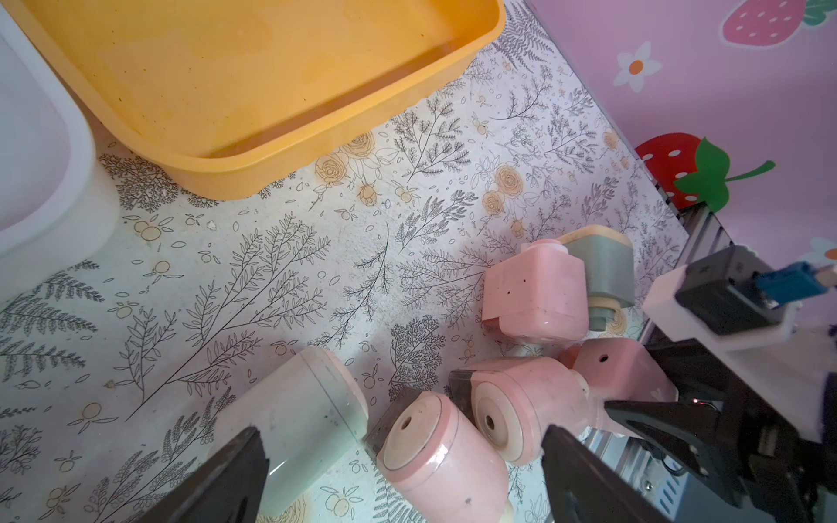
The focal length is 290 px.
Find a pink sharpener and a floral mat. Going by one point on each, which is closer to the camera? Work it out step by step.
Pink sharpener: pixel (446, 470), depth ≈ 14.9 cm
Floral mat: pixel (271, 280), depth ≈ 22.2 cm
Depths: 14.9 < 22.2
Closer: pink sharpener
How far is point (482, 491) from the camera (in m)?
0.152
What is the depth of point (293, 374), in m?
0.142
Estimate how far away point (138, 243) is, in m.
0.198
